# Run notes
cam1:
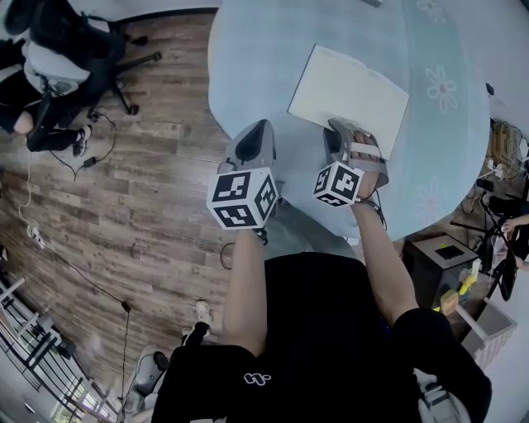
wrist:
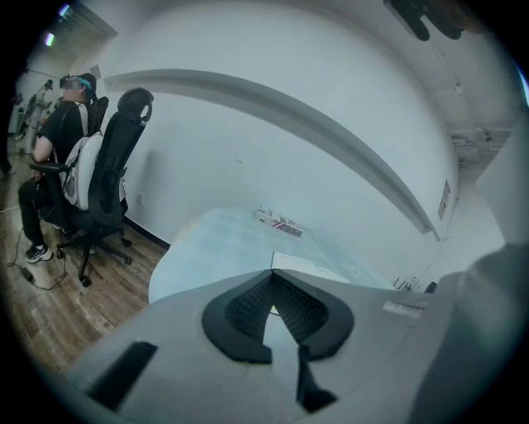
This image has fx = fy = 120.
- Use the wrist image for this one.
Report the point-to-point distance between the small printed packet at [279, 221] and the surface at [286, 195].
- I get 0.347 metres.
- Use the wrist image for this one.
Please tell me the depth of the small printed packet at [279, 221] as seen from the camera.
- The small printed packet at [279, 221] sits about 0.609 metres away.
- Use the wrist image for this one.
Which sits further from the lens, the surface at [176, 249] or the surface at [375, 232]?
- The surface at [375, 232], I'd say.
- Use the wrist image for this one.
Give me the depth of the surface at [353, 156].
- Close to 0.856 metres.
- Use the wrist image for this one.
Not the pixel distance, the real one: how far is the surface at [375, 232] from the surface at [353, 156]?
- My estimate is 0.798 metres.
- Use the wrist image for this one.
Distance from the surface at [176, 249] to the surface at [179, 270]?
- I'd say 0.054 metres.
